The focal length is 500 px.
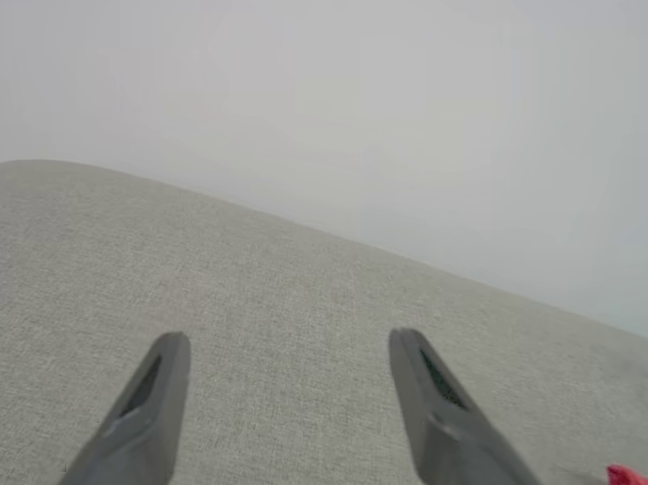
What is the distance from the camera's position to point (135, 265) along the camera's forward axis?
0.33 meters

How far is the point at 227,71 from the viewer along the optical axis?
581 millimetres

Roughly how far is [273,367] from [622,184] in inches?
21.15

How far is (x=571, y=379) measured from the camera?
0.36 meters

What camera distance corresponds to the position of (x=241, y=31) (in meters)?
0.56

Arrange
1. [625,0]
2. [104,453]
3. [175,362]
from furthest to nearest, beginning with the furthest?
[625,0] > [175,362] > [104,453]

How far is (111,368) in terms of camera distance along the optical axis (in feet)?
0.80

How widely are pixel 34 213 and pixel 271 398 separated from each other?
0.24 metres

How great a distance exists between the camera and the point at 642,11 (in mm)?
544

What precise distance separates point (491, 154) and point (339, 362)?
40.8cm

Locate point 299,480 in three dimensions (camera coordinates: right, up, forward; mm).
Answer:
(-11, -110, 218)

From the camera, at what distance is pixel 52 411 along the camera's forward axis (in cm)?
21.2

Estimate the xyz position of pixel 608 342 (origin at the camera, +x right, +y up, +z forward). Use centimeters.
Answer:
(25.3, -9.0, 44.6)

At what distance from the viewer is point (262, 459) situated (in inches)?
8.73

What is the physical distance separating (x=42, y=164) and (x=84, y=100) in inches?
6.29

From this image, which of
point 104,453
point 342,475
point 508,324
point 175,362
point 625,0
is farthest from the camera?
point 625,0

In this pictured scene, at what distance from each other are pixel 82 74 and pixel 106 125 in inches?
2.38

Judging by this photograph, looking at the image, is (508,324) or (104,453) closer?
(104,453)

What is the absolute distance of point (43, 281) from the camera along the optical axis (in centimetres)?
29.0

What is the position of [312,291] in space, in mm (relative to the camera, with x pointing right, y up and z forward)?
(-8, -36, 360)

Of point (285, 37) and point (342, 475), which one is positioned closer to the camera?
point (342, 475)

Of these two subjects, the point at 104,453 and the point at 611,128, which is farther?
the point at 611,128

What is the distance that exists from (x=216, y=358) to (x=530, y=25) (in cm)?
48.5
